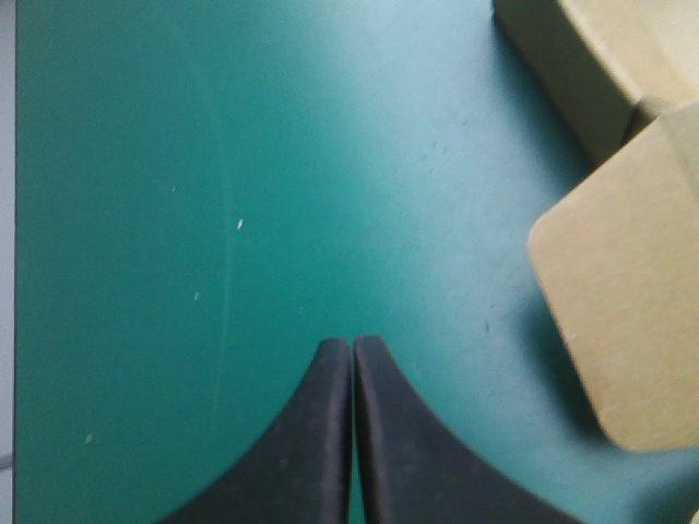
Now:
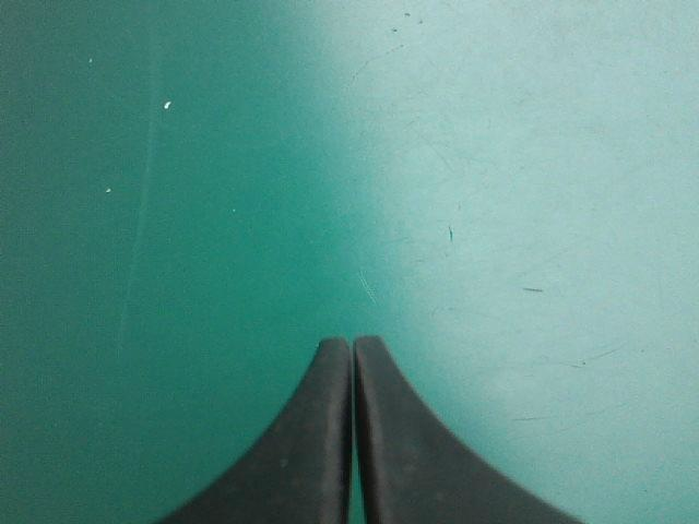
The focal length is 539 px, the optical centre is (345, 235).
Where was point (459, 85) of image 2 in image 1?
[479, 199]
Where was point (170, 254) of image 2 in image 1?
[251, 352]
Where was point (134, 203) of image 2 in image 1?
[219, 309]
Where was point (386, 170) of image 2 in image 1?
[424, 274]
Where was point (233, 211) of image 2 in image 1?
[300, 312]
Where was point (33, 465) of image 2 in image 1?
out of view
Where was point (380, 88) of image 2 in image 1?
[414, 204]
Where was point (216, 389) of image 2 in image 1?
hidden
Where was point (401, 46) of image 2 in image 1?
[429, 167]
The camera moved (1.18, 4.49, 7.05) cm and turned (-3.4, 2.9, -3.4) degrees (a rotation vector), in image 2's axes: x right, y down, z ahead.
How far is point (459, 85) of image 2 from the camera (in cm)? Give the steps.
Same point in image 1: (479, 199)
Lens distortion: small
Without the rotation = (479, 199) rotated by (3.4, -2.9, 3.4) degrees = (454, 174)
Parallax in y = 174 − 85 = 89 px
Pixels from centre = 174 − 235 = -61 px
Depth = (focal length × move down − pixels from centre × move ahead) / parallax = (539 × 4.49 − (-61) × 7.05) / 89 = (2420.11 − (-430.05)) / 89 = 2850.16 / 89 = 32.0 cm
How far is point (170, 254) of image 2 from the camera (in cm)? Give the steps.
Same point in image 1: (251, 352)
Lens distortion: small
Without the rotation = (251, 352) rotated by (3.4, -2.9, 3.4) degrees = (218, 313)
Parallax in y = 313 − 254 = 59 px
Pixels from centre = 313 − 235 = 78 px
Depth = (focal length × move down − pixels from centre × move ahead) / parallax = (539 × 4.49 − 78 × 7.05) / 59 = (2420.11 − 549.9) / 59 = 1870.21 / 59 = 31.7 cm
